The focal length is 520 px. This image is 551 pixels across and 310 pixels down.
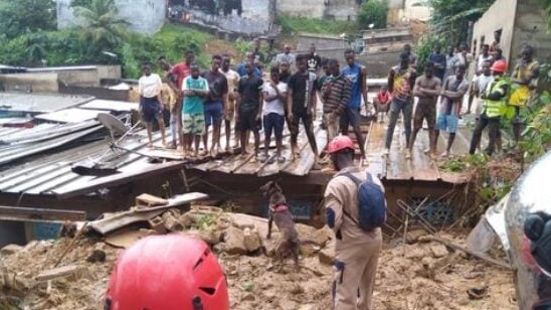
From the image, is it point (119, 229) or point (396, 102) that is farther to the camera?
point (396, 102)

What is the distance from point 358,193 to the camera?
167 inches

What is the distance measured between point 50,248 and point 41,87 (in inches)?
802

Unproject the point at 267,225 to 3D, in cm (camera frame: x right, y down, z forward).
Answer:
(-10, 93, 686)

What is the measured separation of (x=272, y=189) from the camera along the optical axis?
20.0 ft

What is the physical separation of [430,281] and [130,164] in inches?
217

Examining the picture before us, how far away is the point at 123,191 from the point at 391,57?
19717 millimetres

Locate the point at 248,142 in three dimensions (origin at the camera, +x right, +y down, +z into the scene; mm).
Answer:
(-523, -248, 10219)

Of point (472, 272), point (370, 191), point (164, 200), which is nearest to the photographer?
point (370, 191)

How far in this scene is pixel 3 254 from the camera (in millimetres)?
6863

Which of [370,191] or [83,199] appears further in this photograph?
[83,199]

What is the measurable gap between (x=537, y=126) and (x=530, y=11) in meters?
4.91

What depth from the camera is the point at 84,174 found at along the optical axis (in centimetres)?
904

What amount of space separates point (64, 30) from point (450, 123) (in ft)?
105

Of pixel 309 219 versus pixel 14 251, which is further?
pixel 309 219

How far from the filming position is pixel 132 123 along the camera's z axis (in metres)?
14.1

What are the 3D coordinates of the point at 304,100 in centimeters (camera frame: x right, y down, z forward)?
(46, -88, 834)

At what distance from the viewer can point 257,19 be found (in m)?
36.5

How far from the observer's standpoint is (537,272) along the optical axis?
156 cm

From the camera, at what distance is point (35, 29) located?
117 ft

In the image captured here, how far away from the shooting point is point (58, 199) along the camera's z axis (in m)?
8.26

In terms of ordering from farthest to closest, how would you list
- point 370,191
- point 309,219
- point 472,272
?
1. point 309,219
2. point 472,272
3. point 370,191

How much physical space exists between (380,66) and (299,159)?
1781cm
